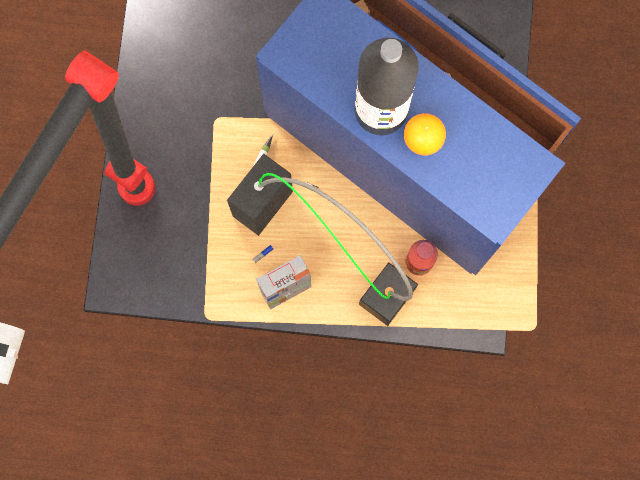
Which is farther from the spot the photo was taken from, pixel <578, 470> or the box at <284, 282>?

pixel <578, 470>

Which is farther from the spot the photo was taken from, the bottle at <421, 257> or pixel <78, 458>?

pixel <78, 458>

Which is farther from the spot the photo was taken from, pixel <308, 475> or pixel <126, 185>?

pixel <308, 475>

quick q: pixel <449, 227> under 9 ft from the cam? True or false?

true

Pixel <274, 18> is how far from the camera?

about 8.1 ft

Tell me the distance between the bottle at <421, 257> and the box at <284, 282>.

about 0.8 ft

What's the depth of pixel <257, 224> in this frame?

about 7.5 ft

